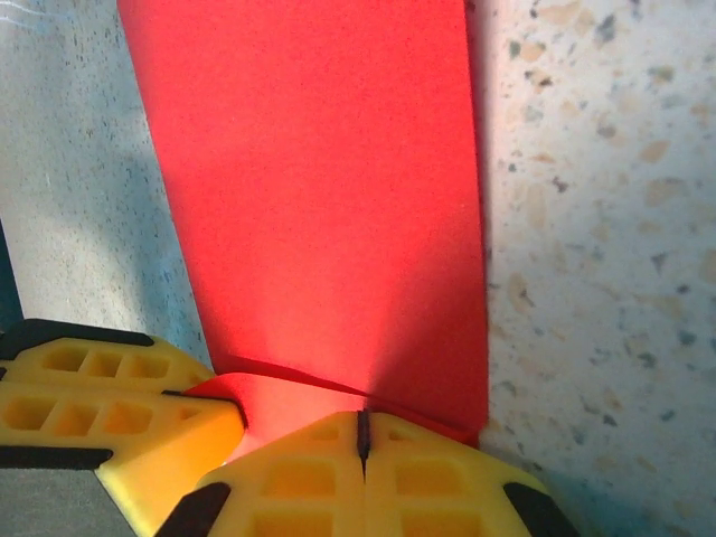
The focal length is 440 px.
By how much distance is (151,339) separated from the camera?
14.2 cm

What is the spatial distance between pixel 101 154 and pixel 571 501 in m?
0.217

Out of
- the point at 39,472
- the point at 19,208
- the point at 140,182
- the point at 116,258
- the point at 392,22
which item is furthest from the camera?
the point at 19,208

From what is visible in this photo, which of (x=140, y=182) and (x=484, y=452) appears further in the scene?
(x=140, y=182)

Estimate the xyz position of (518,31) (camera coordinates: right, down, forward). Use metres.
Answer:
(0.021, -0.032, 0.057)

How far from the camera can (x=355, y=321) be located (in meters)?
0.091

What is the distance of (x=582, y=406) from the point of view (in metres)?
0.061

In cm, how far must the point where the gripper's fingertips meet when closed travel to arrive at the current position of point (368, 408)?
0.6

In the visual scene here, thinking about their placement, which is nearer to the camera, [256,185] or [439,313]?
[439,313]

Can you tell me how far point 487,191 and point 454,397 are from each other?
3.6 centimetres

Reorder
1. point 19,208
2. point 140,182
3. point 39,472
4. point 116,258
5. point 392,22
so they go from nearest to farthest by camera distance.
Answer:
point 392,22 < point 39,472 < point 140,182 < point 116,258 < point 19,208

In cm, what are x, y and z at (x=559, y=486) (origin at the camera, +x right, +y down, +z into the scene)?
(3.0, 3.2, 6.6)

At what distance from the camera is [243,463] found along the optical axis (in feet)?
0.223

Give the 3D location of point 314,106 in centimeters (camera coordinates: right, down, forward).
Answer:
(-0.9, -3.2, 8.5)

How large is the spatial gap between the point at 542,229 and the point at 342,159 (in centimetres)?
4.0

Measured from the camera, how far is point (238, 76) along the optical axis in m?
0.100

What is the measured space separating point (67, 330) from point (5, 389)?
27 millimetres

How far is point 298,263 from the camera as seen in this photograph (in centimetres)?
10.1

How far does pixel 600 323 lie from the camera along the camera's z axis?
0.188 feet

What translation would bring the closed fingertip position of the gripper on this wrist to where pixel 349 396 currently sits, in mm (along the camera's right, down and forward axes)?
(-4, -7, 4)

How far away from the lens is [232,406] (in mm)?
129

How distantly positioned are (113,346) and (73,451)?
0.039 meters

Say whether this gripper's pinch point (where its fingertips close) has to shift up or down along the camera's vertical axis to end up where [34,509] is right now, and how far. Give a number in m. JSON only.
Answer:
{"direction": "down", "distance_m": 0.022}

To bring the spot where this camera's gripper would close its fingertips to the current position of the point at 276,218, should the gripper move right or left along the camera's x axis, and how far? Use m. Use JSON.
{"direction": "left", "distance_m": 0.021}

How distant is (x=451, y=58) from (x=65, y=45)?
219mm

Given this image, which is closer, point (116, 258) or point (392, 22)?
point (392, 22)

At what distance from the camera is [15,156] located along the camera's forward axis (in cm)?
36.6
